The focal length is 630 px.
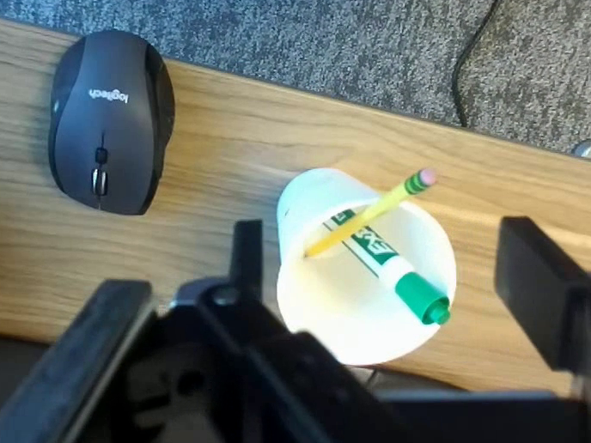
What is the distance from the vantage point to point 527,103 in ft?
3.958

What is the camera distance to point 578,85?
47.90 inches

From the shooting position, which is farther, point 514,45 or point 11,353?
point 514,45

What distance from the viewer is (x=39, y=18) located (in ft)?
3.324

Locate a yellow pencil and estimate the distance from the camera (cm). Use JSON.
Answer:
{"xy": [368, 215], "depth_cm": 29.2}

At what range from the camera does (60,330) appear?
40.5 centimetres

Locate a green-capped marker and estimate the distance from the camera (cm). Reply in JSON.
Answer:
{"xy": [384, 265], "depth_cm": 32.5}

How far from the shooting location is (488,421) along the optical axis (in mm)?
94

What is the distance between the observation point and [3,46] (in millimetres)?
344

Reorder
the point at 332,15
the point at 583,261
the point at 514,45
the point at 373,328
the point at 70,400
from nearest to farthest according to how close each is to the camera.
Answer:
the point at 70,400, the point at 373,328, the point at 583,261, the point at 332,15, the point at 514,45

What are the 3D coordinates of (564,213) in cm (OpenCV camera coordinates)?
(18.2, -0.6, 43.4)

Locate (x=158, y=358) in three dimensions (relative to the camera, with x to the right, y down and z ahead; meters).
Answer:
(-0.025, 0.024, 0.113)

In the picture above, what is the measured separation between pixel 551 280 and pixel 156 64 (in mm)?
258

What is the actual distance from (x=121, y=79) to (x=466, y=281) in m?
0.263

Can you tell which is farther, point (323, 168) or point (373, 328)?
point (323, 168)

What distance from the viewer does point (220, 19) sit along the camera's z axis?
1050 millimetres

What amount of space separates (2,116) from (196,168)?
0.116 m

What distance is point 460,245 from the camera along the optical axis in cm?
42.9

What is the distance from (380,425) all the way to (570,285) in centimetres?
7.3
